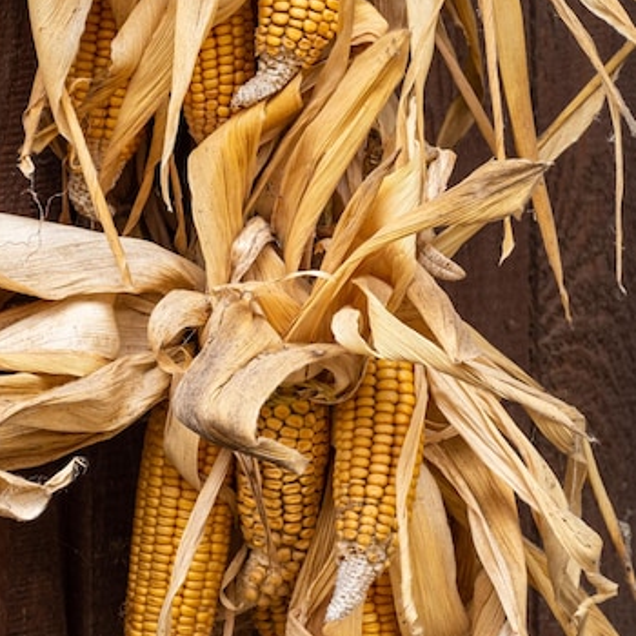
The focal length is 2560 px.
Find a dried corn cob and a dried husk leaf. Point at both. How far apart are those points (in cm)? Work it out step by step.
Dried corn cob: pixel (157, 576), depth ≈ 127.5 cm
Dried husk leaf: pixel (431, 215), depth ≈ 121.6 cm
Offset across the image ≈ 22.3 cm
Depth offset = 127.5 - 121.6 = 5.9 cm
Distance = √(offset across the image² + depth offset²) = √(22.3² + 5.9²) = 23.1 cm
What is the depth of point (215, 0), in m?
1.242
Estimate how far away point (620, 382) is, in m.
1.641
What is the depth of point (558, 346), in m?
1.604
